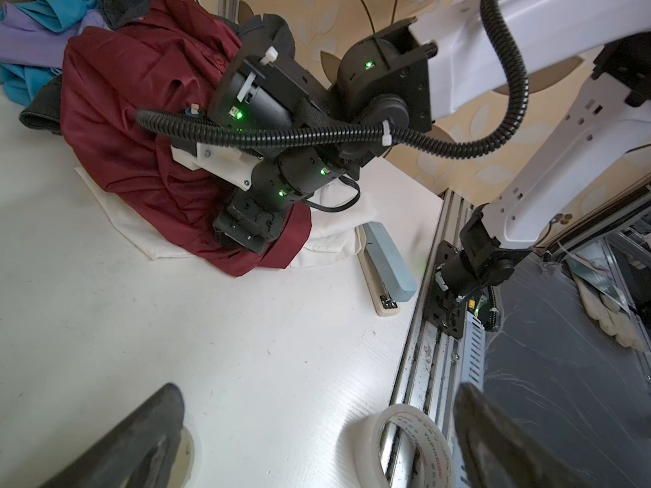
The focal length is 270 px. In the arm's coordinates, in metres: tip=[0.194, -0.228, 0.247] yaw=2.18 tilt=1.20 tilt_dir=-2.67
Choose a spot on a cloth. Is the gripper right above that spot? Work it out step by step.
Cloth: pixel (156, 65)
Spot straight below the gripper: (237, 460)
Gap right in the picture ≈ -0.154 m
Gap up in the picture ≈ 0.282 m
Picture right, in the arm's axes = (cos(yaw), sin(yaw)) = (cos(2.18), sin(2.18)) = (-0.572, 0.820)
Picture up, in the arm's axes = (-sin(yaw), cos(yaw)) = (-0.820, -0.572)
Move = gap right · picture right + gap up · picture up = -0.154 · (-0.572, 0.820) + 0.282 · (-0.820, -0.572) = (-0.143, -0.288) m
New position = tip + move = (0.194, -0.228) + (-0.143, -0.288) = (0.051, -0.516) m
Distance to move = √((-0.143)² + (-0.288)²) = 0.322 m
Lined up (within 0.02 m)? 0.322 ≥ 0.02, so no
